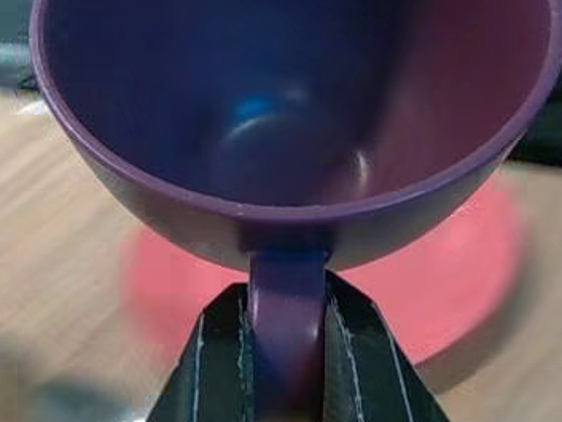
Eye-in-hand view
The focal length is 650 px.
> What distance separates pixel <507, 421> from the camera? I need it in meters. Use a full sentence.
Pixel <507, 421> lies at roughly 0.274 m from the camera.
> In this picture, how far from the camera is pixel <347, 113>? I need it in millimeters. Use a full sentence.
From the lens, pixel <347, 113> is about 164 mm away.
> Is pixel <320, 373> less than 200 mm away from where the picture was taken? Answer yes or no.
yes
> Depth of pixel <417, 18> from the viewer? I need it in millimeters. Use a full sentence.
The camera is separated from pixel <417, 18> by 139 mm.
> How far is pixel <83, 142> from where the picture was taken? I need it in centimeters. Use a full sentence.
From the viewpoint of this photo, pixel <83, 142> is 9.1 cm away.
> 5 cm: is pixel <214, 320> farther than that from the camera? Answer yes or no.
yes
